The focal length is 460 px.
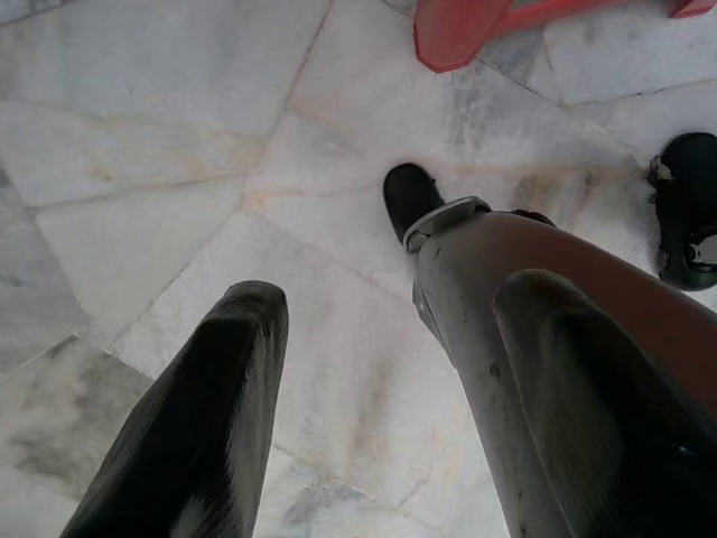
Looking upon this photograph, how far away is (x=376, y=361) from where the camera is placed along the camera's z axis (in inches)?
26.27

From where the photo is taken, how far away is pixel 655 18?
0.545 meters

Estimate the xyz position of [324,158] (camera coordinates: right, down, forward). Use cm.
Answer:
(-5.0, -14.8, 60.9)

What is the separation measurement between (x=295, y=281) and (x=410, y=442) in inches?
11.88

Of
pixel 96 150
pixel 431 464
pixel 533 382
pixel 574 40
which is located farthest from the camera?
pixel 431 464

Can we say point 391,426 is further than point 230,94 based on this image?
Yes

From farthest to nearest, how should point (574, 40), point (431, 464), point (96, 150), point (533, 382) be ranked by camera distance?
1. point (431, 464)
2. point (96, 150)
3. point (574, 40)
4. point (533, 382)

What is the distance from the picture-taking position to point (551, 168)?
0.598 meters

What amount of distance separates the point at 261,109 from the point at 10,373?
59.3cm

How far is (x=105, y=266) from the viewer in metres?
0.666

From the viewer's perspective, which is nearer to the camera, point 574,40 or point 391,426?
point 574,40

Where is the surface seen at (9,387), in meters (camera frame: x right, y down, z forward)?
(-0.575, 0.192, 0.738)

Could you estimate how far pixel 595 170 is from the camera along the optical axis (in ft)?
1.948

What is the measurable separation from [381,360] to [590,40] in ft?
1.637

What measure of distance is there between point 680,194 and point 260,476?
0.649 metres

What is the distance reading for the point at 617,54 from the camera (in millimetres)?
558

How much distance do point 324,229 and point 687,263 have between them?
472 mm

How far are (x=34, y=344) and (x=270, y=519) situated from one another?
474 millimetres

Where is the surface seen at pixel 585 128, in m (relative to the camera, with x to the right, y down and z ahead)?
(0.288, -0.182, 0.582)

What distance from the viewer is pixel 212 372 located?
2.55 inches

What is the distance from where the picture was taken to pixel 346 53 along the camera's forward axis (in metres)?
0.576

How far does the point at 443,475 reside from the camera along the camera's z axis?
704 millimetres
